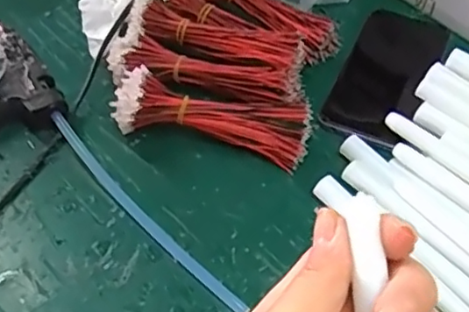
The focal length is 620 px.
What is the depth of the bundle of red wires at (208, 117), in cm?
45.7
